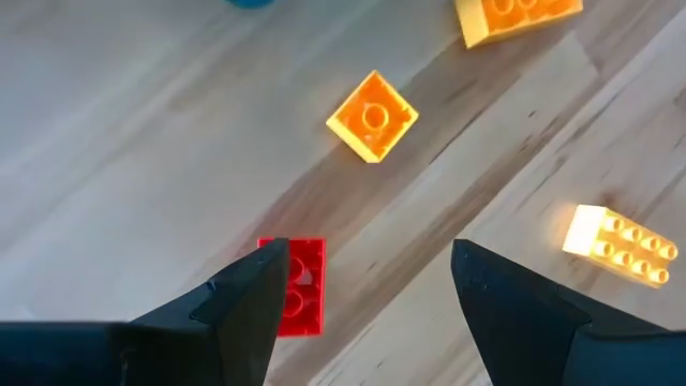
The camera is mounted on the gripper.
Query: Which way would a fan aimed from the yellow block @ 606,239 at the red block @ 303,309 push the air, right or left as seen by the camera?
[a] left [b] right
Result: a
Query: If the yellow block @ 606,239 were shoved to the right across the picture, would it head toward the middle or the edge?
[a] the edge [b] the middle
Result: a
